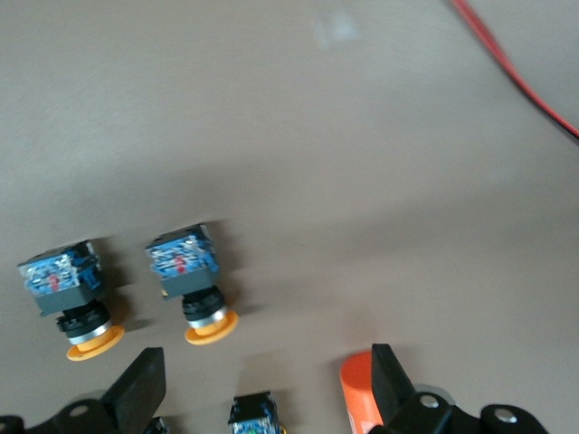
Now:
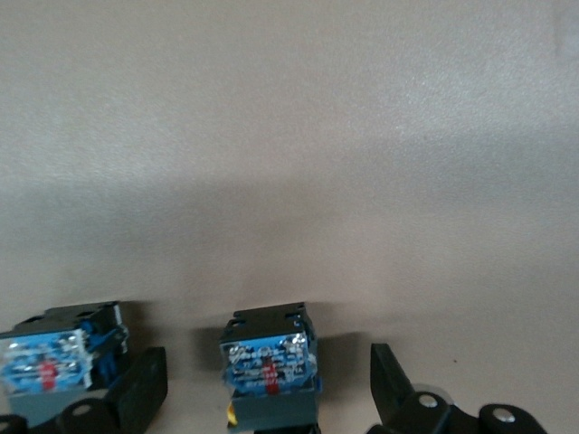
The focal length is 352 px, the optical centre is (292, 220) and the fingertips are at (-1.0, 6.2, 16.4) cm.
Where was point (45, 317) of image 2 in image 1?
[45, 253]
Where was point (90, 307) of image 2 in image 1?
[71, 245]
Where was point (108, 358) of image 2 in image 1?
[88, 272]
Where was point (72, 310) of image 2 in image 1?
[61, 248]
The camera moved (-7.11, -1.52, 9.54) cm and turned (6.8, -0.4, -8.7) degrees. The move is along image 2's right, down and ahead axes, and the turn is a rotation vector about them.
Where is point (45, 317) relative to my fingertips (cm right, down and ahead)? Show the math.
Same point in image 1: (45, 253)
Lens distortion: small
Without the rotation = (45, 253) rotated by (-6.8, 0.4, 8.7) degrees = (40, 257)
Parallax in y = 257 − 317 = -60 px
Pixels from centre = 257 − 220 = 37 px
Depth = (focal length × move down − pixels from centre × move ahead) ÷ parallax = (352 × (-1.52) − 37 × 9.54) ÷ (-60) = (-535.04 − 352.98) ÷ (-60) = -888.02 ÷ (-60) = 14.8 cm
Right of the camera = (x − centre x) × depth ÷ focal length = (45 − 292) × 14.8 ÷ 352 = -10.4 cm
Down from the camera = (y − centre y) × depth ÷ focal length = (317 − 220) × 14.8 ÷ 352 = 4.1 cm
From the fingertips = (right, down, depth) − fingertips = (-10.4, 4.1, 14.8) − (-1.0, 6.2, 16.4) = (-9.4, -2.1, -1.6) cm
Between the fingers? no
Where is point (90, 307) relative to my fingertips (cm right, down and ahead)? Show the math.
Same point in image 1: (71, 245)
Lens distortion: small
Without the rotation = (71, 245) rotated by (-6.8, 0.4, 8.7) degrees = (68, 253)
Parallax in y = 253 − 307 = -54 px
Pixels from centre = 253 − 220 = 33 px
Depth = (focal length × move down − pixels from centre × move ahead) ÷ parallax = (352 × (-1.52) − 33 × 9.54) ÷ (-54) = (-535.04 − 314.82) ÷ (-54) = -849.86 ÷ (-54) = 15.7 cm
Right of the camera = (x − centre x) × depth ÷ focal length = (90 − 292) × 15.7 ÷ 352 = -9.0 cm
Down from the camera = (y − centre y) × depth ÷ focal length = (307 − 220) × 15.7 ÷ 352 = 3.9 cm
From the fingertips = (right, down, depth) − fingertips = (-9.0, 3.9, 15.7) − (-1.0, 6.2, 16.4) = (-8.0, -2.3, -0.7) cm
Between the fingers? no
